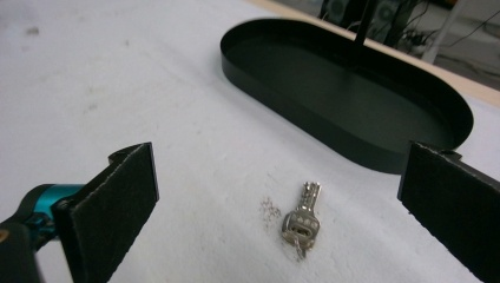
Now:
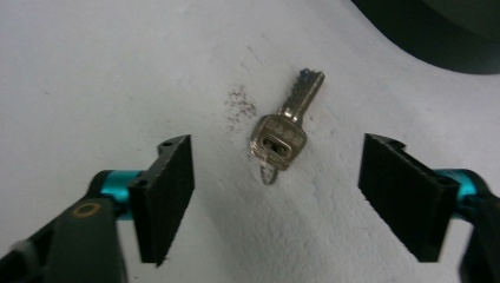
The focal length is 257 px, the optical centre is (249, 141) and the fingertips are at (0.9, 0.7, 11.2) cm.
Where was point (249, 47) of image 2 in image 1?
[268, 174]
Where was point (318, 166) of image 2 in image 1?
[332, 245]
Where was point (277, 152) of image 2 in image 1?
[303, 234]
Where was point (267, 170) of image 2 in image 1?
[297, 251]
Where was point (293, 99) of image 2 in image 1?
[303, 201]
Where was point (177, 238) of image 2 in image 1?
out of view
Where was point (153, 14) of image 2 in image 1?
[205, 161]
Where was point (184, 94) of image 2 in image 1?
[231, 207]
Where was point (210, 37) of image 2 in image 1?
[243, 170]
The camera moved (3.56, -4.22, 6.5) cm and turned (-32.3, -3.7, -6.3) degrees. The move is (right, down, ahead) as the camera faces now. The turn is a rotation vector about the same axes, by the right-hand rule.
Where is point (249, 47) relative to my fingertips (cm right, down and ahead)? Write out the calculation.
In image 1: (268, 174)
Lens distortion: small
With the camera's turn undone = (268, 174) rotated by (32.3, 3.7, 6.3) degrees = (292, 24)
Shift in x = 292 - 249 = 43 px
Pixels from centre = 292 - 249 = 43 px
Depth = (focal length * move right - pixels from centre * move ahead) / shift = (257 * 3.56 - 43 * 6.5) / 43 = (914.92 - 279.5) / 43 = 635.42 / 43 = 14.8 cm
Right of the camera = (x - centre x) * depth / focal length = (249 - 249) * 14.8 / 257 = 0.0 cm
Down from the camera = (y - centre y) * depth / focal length = (47 - 141) * 14.8 / 257 = -5.4 cm
From the fingertips = (right, down, depth) - fingertips = (0.0, -5.4, 14.8) - (0.9, 0.7, 11.2) = (-0.9, -6.1, 3.6) cm
Is that point where the fingertips would close? no
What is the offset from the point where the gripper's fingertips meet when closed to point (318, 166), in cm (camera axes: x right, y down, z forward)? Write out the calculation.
In image 1: (332, 245)
Lens distortion: small
With the camera's turn undone = (332, 245) rotated by (32.3, 3.7, 6.3) degrees = (341, 104)
Shift in y = 104 - 166 = -62 px
Pixels from centre = 104 - 141 = -37 px
Depth = (focal length * move down - pixels from centre * move ahead) / shift = (257 * (-4.22) - (-37) * 6.5) / (-62) = (-1084.54 - (-240.5)) / (-62) = -844.04 / (-62) = 13.6 cm
Right of the camera = (x - centre x) * depth / focal length = (318 - 249) * 13.6 / 257 = 3.7 cm
Down from the camera = (y - centre y) * depth / focal length = (166 - 141) * 13.6 / 257 = 1.3 cm
From the fingertips = (right, down, depth) - fingertips = (3.7, 1.3, 13.6) - (0.9, 0.7, 11.2) = (2.8, 0.6, 2.4) cm
Is that point where the fingertips would close? no
